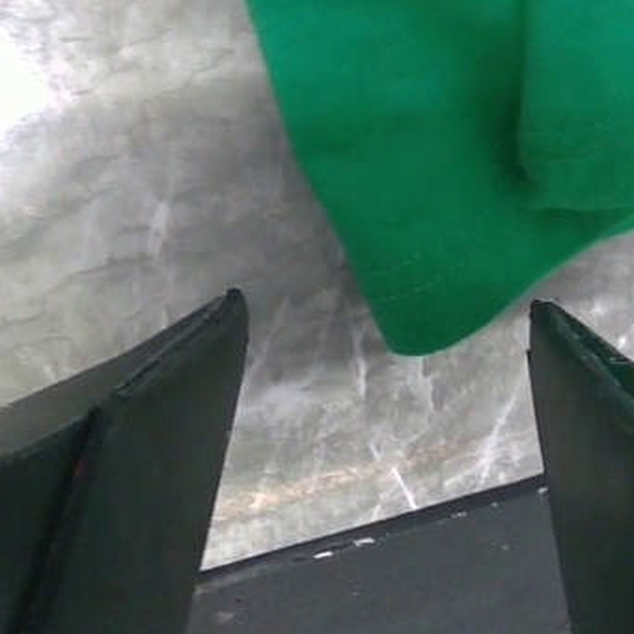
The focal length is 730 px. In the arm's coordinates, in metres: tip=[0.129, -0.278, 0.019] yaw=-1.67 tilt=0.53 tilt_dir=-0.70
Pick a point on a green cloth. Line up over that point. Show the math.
Green cloth: at (567, 8)
Where the gripper would land: (384, 313)
Offset right in the picture ≈ 0.034 m
Offset up in the picture ≈ 0.060 m
Picture right, in the arm's axes = (cos(yaw), sin(yaw)) = (cos(-1.67), sin(-1.67)) = (-0.099, -0.995)
Picture up, in the arm's axes = (-sin(yaw), cos(yaw)) = (0.995, -0.099)
Move = offset right · picture right + offset up · picture up = 0.034 · (-0.099, -0.995) + 0.060 · (0.995, -0.099) = (0.056, -0.040) m
Goal = tip + move = (0.129, -0.278) + (0.056, -0.040) = (0.185, -0.318) m
Length of the move = √(0.056² + (-0.040)²) = 0.069 m
Lined up before the move (within 0.02 m)? 0.069 ≥ 0.02, so no
